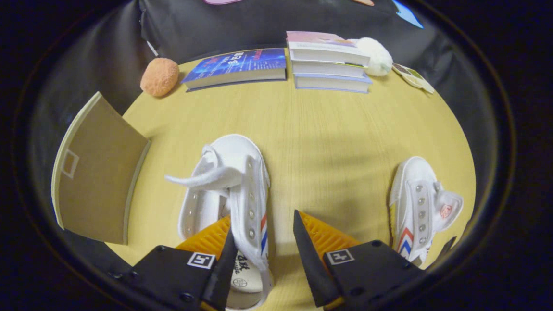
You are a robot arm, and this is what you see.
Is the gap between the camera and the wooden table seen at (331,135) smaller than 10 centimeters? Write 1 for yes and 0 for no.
0
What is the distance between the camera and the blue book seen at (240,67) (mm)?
314 millimeters
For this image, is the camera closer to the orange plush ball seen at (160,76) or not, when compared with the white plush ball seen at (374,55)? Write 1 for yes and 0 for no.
0
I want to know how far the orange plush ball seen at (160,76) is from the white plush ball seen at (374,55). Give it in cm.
58.3 centimeters
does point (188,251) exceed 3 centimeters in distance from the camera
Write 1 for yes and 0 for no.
1
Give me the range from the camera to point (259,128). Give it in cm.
25.9 centimeters
